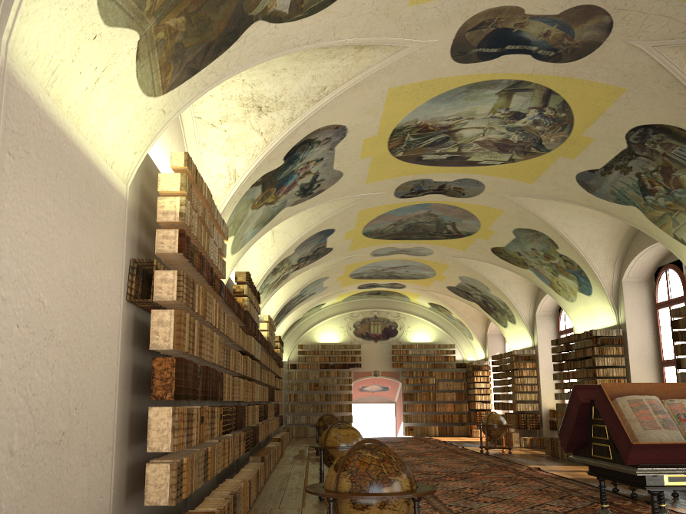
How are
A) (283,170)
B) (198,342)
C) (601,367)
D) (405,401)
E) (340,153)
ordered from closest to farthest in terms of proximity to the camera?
(198,342), (283,170), (340,153), (601,367), (405,401)

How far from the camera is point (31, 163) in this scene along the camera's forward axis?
497 cm

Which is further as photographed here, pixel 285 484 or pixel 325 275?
pixel 325 275

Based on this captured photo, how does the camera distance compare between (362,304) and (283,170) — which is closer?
(283,170)

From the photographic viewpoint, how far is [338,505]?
630 centimetres

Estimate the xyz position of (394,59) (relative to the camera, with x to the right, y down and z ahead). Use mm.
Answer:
(821, -3166, 10984)

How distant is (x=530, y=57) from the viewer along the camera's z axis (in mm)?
11650

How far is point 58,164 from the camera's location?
18.1 feet

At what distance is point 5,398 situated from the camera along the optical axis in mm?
4512

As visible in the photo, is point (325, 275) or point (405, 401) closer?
point (325, 275)

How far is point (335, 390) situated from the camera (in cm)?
3584

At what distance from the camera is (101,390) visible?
657 centimetres

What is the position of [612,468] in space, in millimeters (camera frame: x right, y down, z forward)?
(2604, 2046, 6629)

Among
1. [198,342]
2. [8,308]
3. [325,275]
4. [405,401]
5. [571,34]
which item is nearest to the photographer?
[8,308]

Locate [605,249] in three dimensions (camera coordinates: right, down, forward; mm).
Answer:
(7591, -208, 19930)

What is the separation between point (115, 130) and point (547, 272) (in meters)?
18.5

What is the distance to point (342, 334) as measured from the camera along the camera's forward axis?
37.3m

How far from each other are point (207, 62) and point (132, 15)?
186 centimetres

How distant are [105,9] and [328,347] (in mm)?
31483

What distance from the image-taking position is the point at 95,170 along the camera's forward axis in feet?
21.2

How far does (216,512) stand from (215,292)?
159 inches

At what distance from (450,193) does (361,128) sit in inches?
248

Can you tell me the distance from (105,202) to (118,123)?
0.80 m
